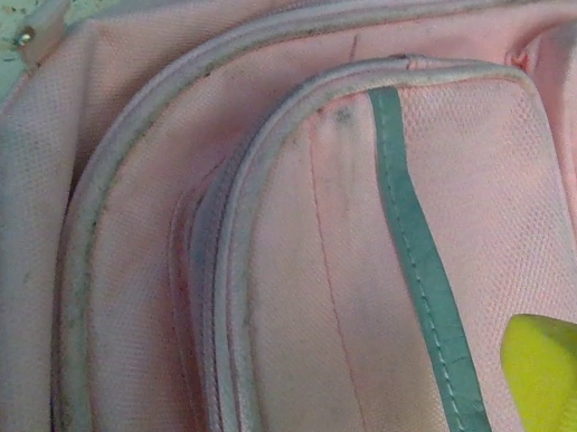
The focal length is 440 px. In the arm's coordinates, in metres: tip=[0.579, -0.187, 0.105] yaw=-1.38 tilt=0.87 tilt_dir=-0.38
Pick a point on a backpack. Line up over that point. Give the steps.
Backpack: pixel (271, 201)
Spot straight below the gripper: (262, 330)
Error right in the picture ~ 0.001 m
Error up in the picture ~ 0.030 m
Picture right, in the arm's axes = (cos(yaw), sin(yaw)) = (cos(-1.38), sin(-1.38)) = (0.190, -0.982)
Picture up, in the arm's axes = (-sin(yaw), cos(yaw)) = (0.982, 0.190)
Move = error right * picture right + error up * picture up = 0.001 * (0.190, -0.982) + 0.030 * (0.982, 0.190) = (0.030, 0.005) m
Goal = tip + move = (0.579, -0.187) + (0.030, 0.005) = (0.609, -0.182) m
Length of the move = sqrt(0.030**2 + 0.005**2) = 0.030 m
Lined up already (within 0.02 m)? 0.030 >= 0.02, so no
